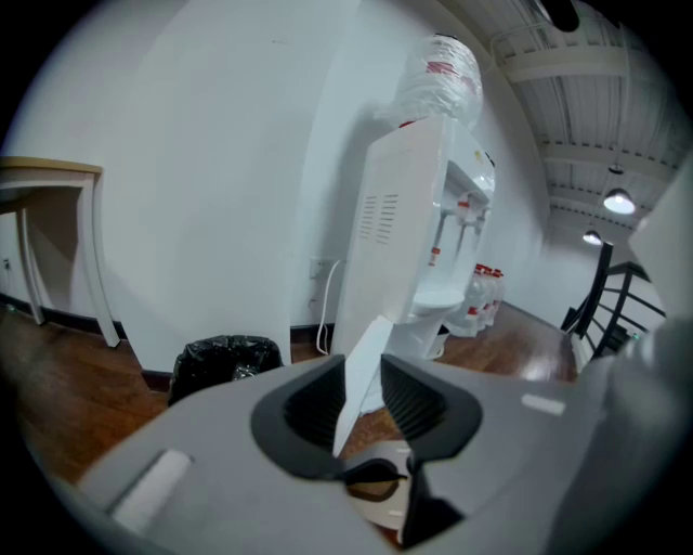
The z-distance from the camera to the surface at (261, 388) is 62 millimeters.
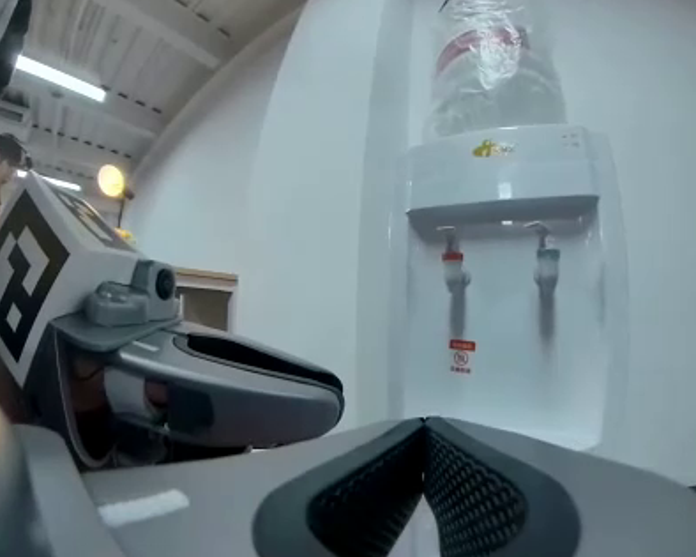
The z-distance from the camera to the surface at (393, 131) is 730 millimeters.
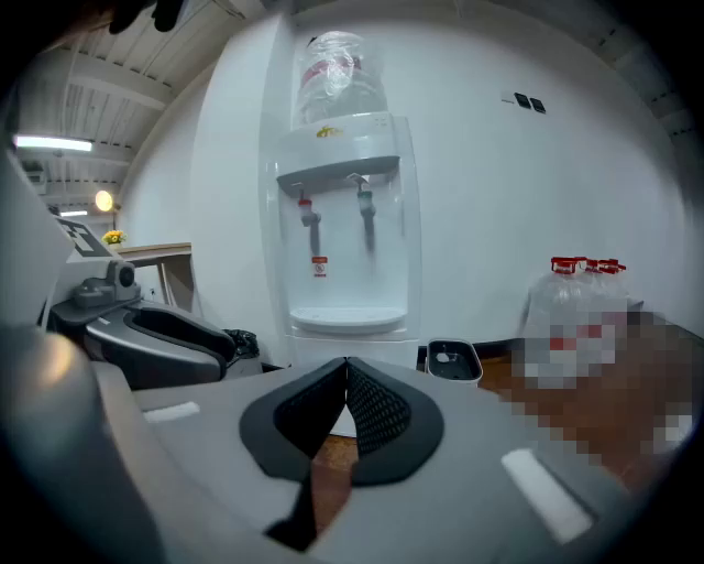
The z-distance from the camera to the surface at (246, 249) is 556 millimeters.
